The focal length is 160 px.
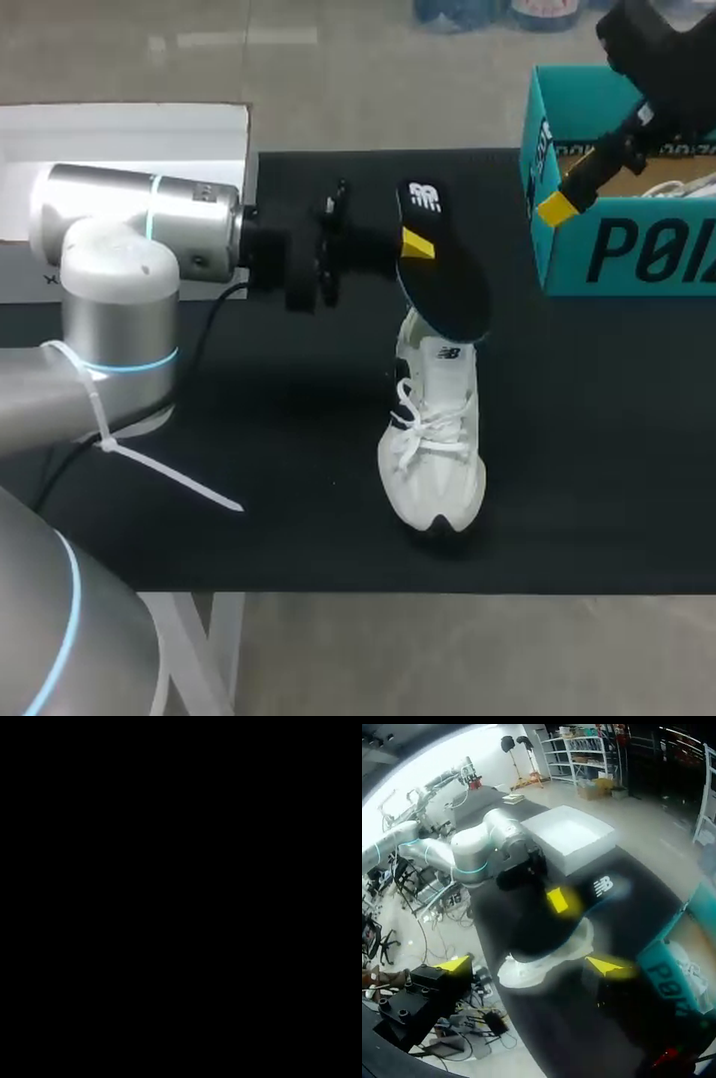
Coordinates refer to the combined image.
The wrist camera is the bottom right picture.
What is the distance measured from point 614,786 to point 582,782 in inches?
30.05

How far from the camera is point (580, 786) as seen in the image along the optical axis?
2.450 m

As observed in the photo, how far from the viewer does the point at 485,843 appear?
37.4cm

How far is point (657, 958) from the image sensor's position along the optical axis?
10.55 inches

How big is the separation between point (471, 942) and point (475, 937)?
0.065 meters

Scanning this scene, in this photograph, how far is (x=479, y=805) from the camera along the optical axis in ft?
4.969

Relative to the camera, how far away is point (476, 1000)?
95.4 cm

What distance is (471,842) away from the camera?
0.353 meters

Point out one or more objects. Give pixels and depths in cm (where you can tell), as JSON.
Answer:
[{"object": "shoe", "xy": [546, 960]}, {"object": "shoebox", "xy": [682, 968]}, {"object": "white box", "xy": [575, 835], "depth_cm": 56.4}, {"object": "insole", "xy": [593, 890], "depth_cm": 28.3}]

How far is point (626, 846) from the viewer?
1.691 meters

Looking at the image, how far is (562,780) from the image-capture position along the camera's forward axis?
368.9cm

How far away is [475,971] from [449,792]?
4.109 meters

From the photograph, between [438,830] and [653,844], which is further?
[438,830]

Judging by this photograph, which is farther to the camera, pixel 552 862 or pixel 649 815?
pixel 649 815

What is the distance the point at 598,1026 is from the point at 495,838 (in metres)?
0.567

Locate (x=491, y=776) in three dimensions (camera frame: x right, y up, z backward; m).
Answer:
(-1.249, 3.454, -3.146)

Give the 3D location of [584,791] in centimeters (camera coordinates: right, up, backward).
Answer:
(93.2, 216.4, -244.1)

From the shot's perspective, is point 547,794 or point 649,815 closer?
point 649,815
